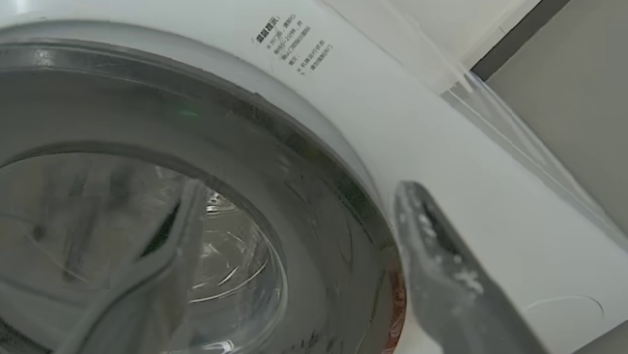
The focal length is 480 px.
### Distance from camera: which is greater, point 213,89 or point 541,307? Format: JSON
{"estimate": "point 541,307"}

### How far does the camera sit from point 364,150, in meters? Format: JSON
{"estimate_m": 0.381}

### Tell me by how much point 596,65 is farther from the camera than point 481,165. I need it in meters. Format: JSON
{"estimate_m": 0.405}

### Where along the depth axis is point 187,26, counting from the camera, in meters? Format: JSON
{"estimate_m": 0.316}

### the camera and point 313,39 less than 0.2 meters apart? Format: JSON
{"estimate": false}

